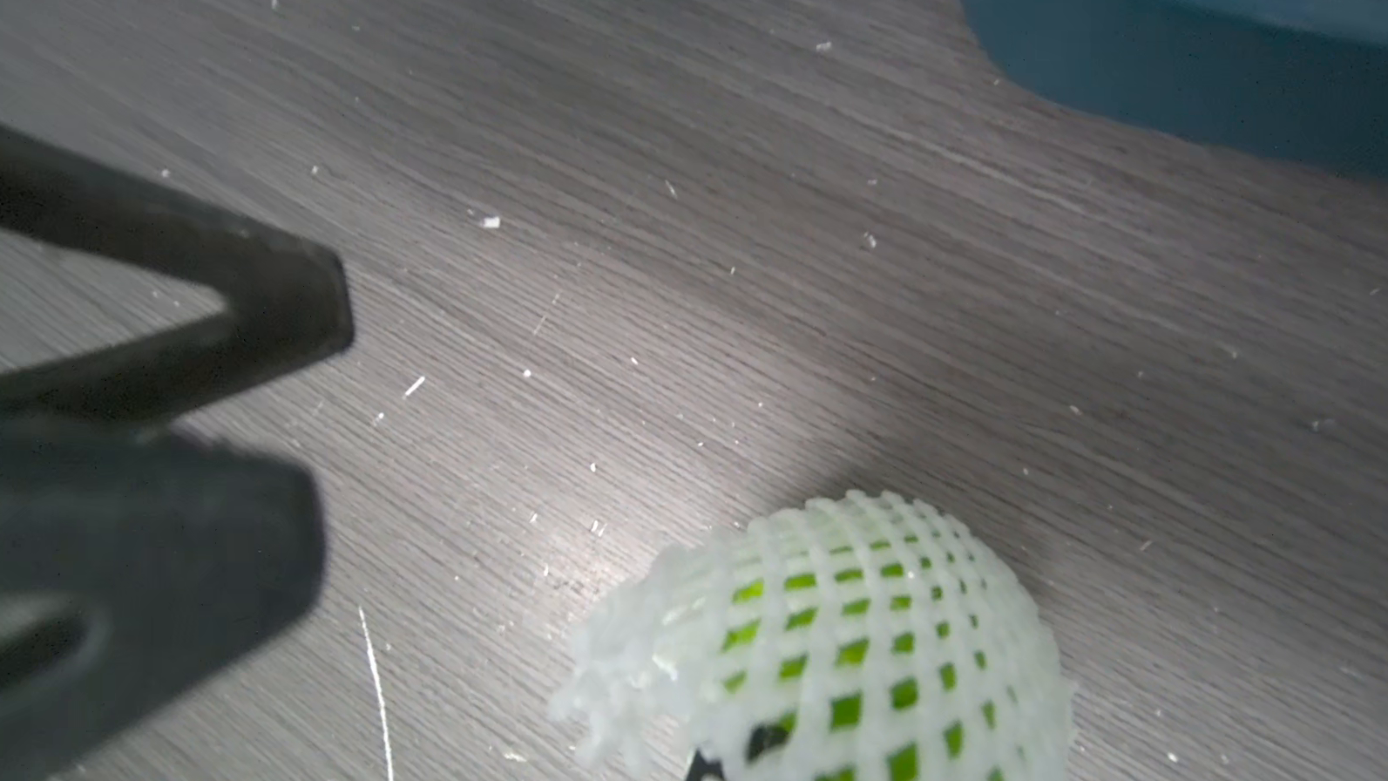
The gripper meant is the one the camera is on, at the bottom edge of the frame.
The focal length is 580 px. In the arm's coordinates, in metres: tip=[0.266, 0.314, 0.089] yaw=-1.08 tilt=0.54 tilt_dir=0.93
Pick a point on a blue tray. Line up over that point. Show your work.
Blue tray: at (1379, 35)
Where the gripper would land: (757, 753)
Gap right in the image ~ 0.089 m
Gap up in the image ~ 0.102 m
Image right, in the arm's axes = (cos(yaw), sin(yaw)) = (cos(-1.08), sin(-1.08)) = (0.471, -0.882)
Image up, in the arm's axes = (-sin(yaw), cos(yaw)) = (0.882, 0.471)
Move = gap right * image right + gap up * image up = 0.089 * (0.471, -0.882) + 0.102 * (0.882, 0.471) = (0.132, -0.030) m
Target = tip + move = (0.266, 0.314) + (0.132, -0.030) = (0.398, 0.284) m
Length of the move = sqrt(0.132**2 + (-0.030)**2) = 0.135 m
Lined up before the move (within 0.02 m)? 0.135 >= 0.02, so no
